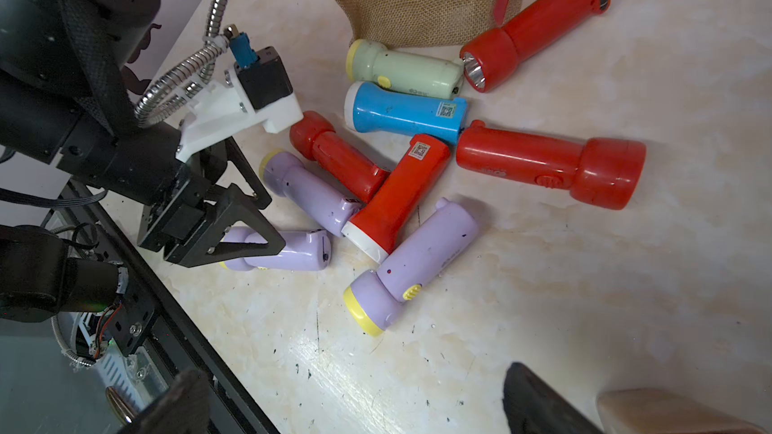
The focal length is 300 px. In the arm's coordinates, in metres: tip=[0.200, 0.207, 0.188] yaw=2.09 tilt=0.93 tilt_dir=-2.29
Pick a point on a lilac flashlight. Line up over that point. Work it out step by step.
Lilac flashlight: pixel (377, 293)
Where the gripper would land: (444, 363)
Gap right in the image ≈ -0.042 m
Gap up in the image ≈ 0.048 m
Image right, in the arm's axes = (cos(yaw), sin(yaw)) = (cos(2.09), sin(2.09)) = (-0.496, 0.868)
Image up, in the arm's axes = (-sin(yaw), cos(yaw)) = (-0.868, -0.496)
Move = gap right × image right + gap up × image up = -0.042 × (-0.496, 0.868) + 0.048 × (-0.868, -0.496) = (-0.021, -0.060) m
Goal = tip + move = (0.200, 0.207) + (-0.021, -0.060) = (0.179, 0.147) m
Length of the move = √((-0.021)² + (-0.060)²) = 0.064 m
Lined up already (within 0.02 m)? 0.064 ≥ 0.02, so no
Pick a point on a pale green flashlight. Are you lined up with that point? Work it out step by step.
Pale green flashlight: pixel (401, 72)
Where the gripper would land: (444, 363)
Gap right in the image ≈ -0.010 m
Gap up in the image ≈ 0.250 m
Image right, in the arm's axes = (cos(yaw), sin(yaw)) = (cos(2.09), sin(2.09)) = (-0.496, 0.868)
Image up, in the arm's axes = (-sin(yaw), cos(yaw)) = (-0.868, -0.496)
Move = gap right × image right + gap up × image up = -0.010 × (-0.496, 0.868) + 0.250 × (-0.868, -0.496) = (-0.212, -0.133) m
Goal = tip + move = (0.200, 0.207) + (-0.212, -0.133) = (-0.012, 0.074) m
Length of the move = √((-0.212)² + (-0.133)²) = 0.250 m
Lined up (within 0.02 m)? 0.250 ≥ 0.02, so no
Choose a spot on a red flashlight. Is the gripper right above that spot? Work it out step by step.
Red flashlight: pixel (494, 53)
Where the gripper would land: (444, 363)
Gap right in the image ≈ 0.074 m
Gap up in the image ≈ 0.232 m
Image right, in the arm's axes = (cos(yaw), sin(yaw)) = (cos(2.09), sin(2.09)) = (-0.496, 0.868)
Image up, in the arm's axes = (-sin(yaw), cos(yaw)) = (-0.868, -0.496)
Move = gap right × image right + gap up × image up = 0.074 × (-0.496, 0.868) + 0.232 × (-0.868, -0.496) = (-0.238, -0.051) m
Goal = tip + move = (0.200, 0.207) + (-0.238, -0.051) = (-0.038, 0.156) m
Length of the move = √((-0.238)² + (-0.051)²) = 0.243 m
Lined up (within 0.02 m)? 0.243 ≥ 0.02, so no
